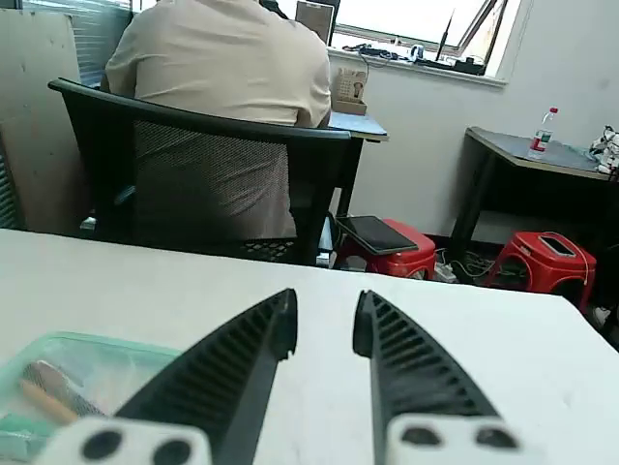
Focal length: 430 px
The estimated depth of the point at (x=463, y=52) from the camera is 82.3 in.
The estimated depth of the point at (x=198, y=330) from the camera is 18.1 in.
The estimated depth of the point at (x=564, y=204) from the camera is 80.9 in.
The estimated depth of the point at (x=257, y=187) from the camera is 30.7 in.
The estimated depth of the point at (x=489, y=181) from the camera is 79.4 in.
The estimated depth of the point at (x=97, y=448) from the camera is 2.9 in.
